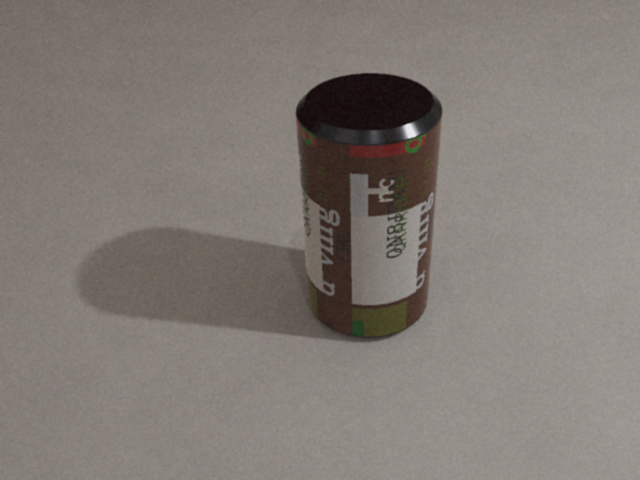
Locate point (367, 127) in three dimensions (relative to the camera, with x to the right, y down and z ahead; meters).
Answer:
(0.020, -0.047, 0.280)

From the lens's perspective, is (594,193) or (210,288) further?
(594,193)

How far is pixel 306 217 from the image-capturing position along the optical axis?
1.065 ft

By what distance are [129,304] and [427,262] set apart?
170mm

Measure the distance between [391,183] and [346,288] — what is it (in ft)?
0.211

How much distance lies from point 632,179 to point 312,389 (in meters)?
0.281

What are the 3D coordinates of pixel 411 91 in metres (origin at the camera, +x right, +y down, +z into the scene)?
(0.042, -0.068, 0.305)

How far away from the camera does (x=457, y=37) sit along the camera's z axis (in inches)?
26.69

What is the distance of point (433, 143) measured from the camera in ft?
0.962

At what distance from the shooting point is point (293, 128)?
0.539 meters

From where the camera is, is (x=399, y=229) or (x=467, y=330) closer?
(x=399, y=229)

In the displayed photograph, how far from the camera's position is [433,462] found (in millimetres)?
291

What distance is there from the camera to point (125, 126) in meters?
0.553

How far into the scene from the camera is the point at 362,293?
0.328m

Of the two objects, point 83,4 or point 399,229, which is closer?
point 399,229

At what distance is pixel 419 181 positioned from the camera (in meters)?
0.297

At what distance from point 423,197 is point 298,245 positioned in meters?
0.129
